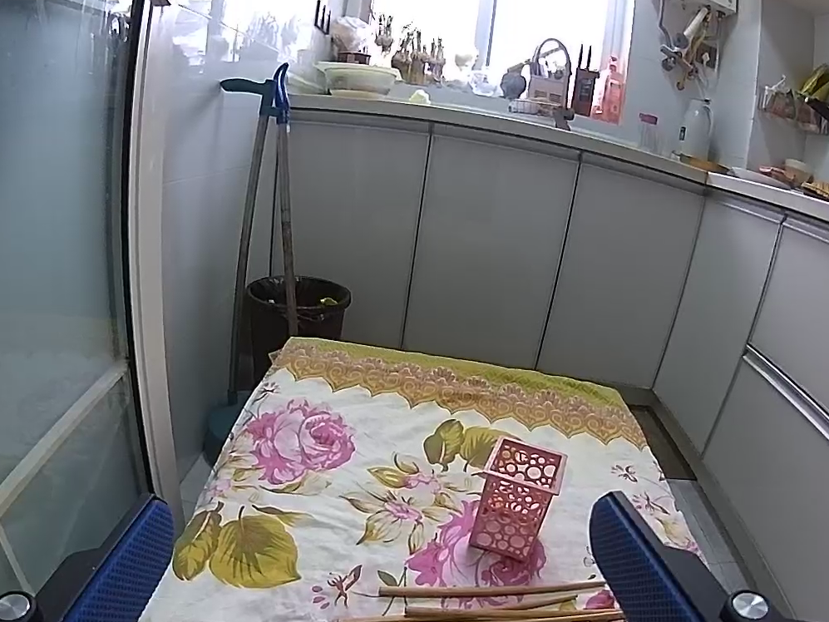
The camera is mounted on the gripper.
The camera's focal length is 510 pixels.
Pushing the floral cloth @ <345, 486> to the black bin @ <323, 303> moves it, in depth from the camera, farther
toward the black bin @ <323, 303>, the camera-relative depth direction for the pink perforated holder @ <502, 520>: farther
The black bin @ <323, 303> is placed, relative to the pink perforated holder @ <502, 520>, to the left in this shot.
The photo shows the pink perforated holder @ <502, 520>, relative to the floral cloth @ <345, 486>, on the right.
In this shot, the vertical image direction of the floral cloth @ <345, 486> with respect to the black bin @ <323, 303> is down.
